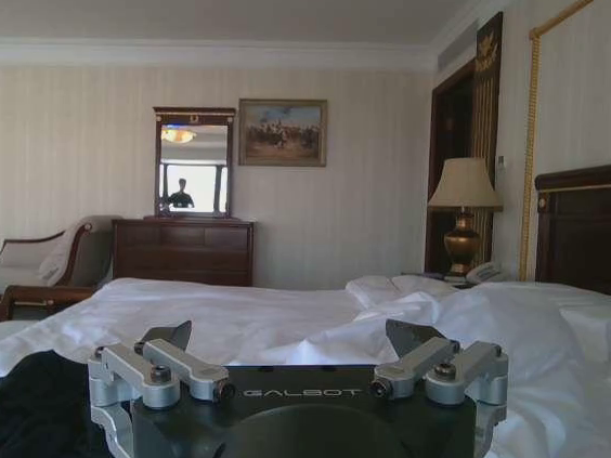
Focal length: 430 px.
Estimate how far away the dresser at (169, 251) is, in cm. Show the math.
Real size ≈ 113.2 cm
Edges: (114, 251), (252, 251)
Size in pixels = 252 - 114 = 138 px
Depth = focal length · real size / size in pixels = 430 · 113.2 / 138 = 352.7 cm
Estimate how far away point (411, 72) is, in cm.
382.7
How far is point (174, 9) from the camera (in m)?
3.201
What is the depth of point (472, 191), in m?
2.456
